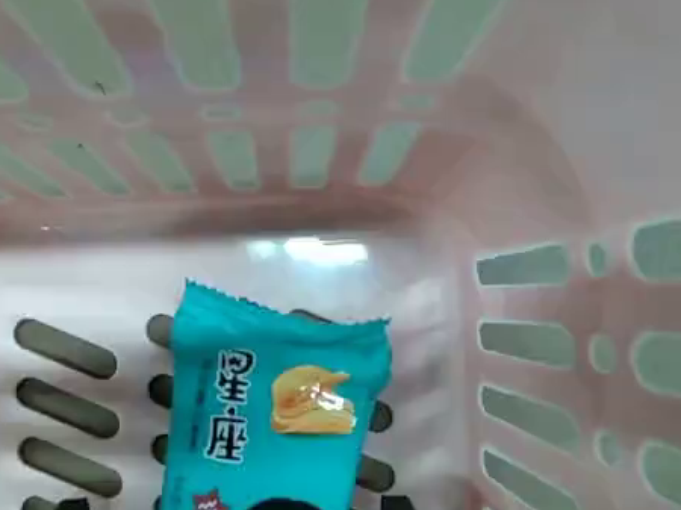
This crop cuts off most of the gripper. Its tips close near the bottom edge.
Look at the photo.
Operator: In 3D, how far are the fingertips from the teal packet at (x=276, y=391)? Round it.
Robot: 4 cm in a straight line.
